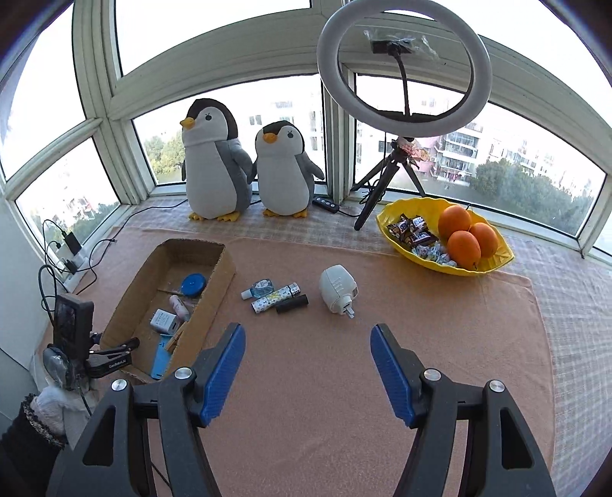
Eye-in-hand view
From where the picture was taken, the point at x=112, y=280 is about 44 cm away.
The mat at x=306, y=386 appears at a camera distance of 28 cm.
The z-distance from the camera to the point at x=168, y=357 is 30 cm.
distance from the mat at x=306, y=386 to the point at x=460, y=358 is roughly 23 cm
